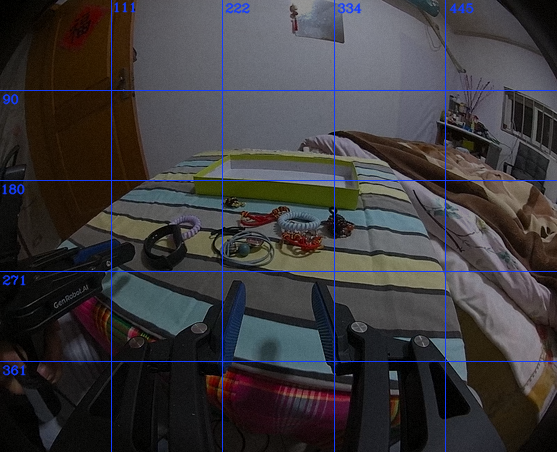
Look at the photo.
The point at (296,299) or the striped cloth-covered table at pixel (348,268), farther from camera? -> The striped cloth-covered table at pixel (348,268).
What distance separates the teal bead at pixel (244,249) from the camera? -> 22.8 centimetres.
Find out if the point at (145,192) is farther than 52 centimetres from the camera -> No.
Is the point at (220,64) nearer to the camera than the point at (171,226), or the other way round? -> The point at (171,226).
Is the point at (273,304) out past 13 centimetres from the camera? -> Yes.
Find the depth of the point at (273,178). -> 41.2 centimetres.
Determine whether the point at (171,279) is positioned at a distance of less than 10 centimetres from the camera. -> No.
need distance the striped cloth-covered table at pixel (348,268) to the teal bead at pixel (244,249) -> 11.2 centimetres.
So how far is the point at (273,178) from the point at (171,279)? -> 28.1 centimetres.
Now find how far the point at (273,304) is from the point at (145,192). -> 38.5 centimetres.
